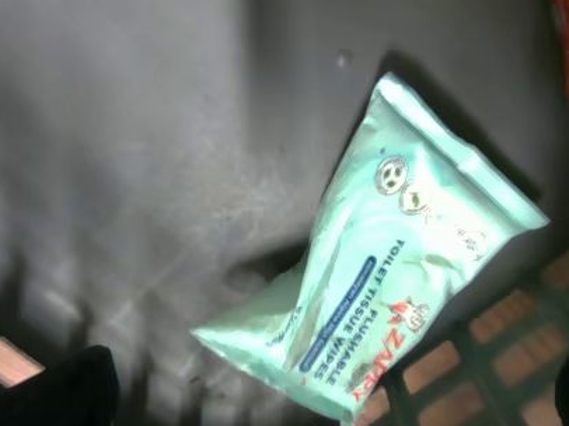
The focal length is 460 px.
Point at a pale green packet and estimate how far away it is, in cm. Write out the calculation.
Pixel: (422, 212)
Edges: (253, 376), (468, 146)
Apparent size = √((468 - 253)² + (376 - 146)²) = 315 px
Real size ≈ 12.4 cm
Depth = focal length · real size / apparent size = 460 · 12.4 / 315 = 18.1 cm
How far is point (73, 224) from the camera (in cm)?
18.9
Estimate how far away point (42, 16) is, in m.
0.161
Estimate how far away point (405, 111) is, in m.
0.168
